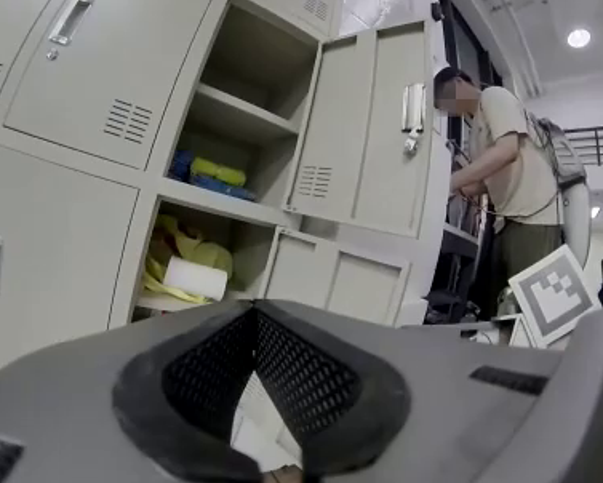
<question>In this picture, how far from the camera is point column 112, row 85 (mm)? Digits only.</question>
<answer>256</answer>
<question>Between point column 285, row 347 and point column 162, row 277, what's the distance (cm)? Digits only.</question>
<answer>50</answer>
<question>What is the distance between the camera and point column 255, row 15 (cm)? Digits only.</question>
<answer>38</answer>
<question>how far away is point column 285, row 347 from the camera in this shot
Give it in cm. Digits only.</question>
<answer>10</answer>
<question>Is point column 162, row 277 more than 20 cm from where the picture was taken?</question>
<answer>Yep.</answer>
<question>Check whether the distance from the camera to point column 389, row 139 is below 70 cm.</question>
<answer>Yep.</answer>
